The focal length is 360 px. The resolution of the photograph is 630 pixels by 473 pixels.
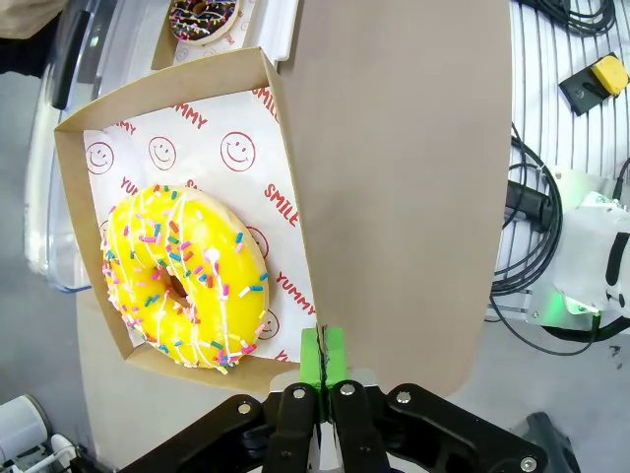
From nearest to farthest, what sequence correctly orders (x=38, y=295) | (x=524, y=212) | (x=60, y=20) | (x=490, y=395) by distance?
(x=60, y=20) < (x=524, y=212) < (x=490, y=395) < (x=38, y=295)

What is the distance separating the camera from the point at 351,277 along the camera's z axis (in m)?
0.39

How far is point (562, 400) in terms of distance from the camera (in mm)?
1085

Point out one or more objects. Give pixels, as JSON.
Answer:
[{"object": "yellow sprinkled donut", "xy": [182, 277]}]

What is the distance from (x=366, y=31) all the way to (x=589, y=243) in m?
0.38

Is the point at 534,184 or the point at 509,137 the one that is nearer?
the point at 509,137

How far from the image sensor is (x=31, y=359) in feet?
6.03

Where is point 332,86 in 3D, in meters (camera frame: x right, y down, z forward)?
(0.020, -0.173, 0.374)

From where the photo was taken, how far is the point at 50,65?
0.26 metres

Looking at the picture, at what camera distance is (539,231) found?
436mm

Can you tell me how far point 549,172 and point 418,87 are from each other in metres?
0.24

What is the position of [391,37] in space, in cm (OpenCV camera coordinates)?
(8.7, -23.1, 35.4)

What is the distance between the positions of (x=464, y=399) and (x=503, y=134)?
1162 millimetres

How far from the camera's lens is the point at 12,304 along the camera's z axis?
1.83 meters

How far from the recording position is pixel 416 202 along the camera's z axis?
365mm

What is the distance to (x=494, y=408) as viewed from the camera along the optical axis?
115.5 cm

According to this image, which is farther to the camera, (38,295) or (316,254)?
(38,295)

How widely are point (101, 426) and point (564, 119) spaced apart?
252.2 centimetres
